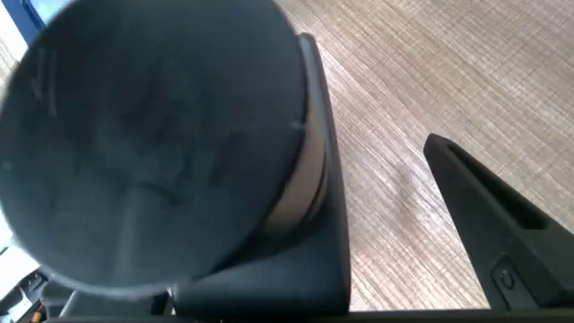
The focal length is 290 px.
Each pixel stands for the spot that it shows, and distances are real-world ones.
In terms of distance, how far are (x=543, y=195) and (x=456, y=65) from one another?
3.01 inches

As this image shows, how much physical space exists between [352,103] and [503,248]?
10.3cm

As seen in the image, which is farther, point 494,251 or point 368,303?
point 368,303

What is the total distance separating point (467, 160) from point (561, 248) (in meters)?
0.04

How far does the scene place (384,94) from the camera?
16.0 cm

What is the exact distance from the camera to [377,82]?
6.37 inches

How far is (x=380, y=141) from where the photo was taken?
0.509 ft

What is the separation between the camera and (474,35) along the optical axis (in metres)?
0.16

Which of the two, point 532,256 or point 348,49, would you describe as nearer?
point 532,256

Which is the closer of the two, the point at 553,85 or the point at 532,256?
the point at 532,256

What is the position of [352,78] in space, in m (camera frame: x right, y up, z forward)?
(0.038, 0.047, 0.165)

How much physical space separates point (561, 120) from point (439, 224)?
0.08 metres

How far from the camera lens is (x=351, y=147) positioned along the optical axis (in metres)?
0.16

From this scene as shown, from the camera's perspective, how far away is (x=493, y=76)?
0.15m

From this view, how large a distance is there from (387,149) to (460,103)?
4.5 centimetres

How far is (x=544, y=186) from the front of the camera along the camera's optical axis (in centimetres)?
13.8

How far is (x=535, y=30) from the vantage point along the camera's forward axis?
6.03 inches

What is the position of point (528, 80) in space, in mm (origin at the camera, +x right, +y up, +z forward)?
(126, 42, 149)

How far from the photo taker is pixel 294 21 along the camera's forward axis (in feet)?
0.58

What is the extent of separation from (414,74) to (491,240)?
10.5 centimetres

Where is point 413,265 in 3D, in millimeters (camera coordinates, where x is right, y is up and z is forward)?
(63, -50, 141)
